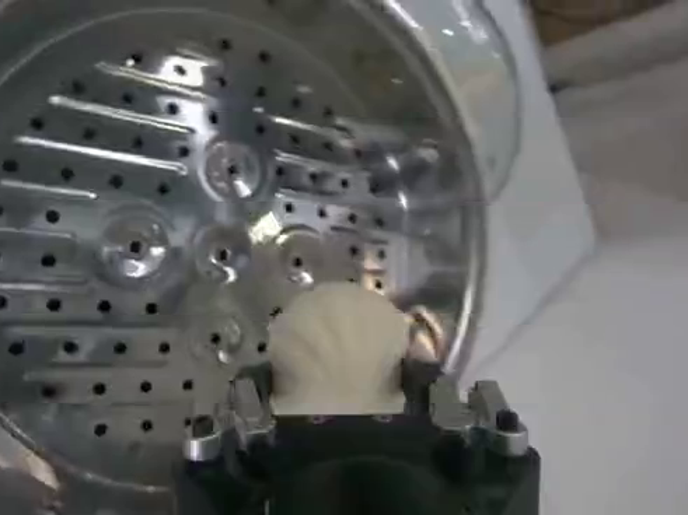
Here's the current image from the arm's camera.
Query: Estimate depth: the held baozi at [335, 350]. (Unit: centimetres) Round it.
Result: 19 centimetres
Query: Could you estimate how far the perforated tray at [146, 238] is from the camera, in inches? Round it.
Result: 10 inches
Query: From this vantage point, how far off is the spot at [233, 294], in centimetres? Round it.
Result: 29 centimetres
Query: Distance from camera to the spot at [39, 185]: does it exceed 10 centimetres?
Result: Yes
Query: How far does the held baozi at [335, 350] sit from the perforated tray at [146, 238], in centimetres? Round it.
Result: 13 centimetres
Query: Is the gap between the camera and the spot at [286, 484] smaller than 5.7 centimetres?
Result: No
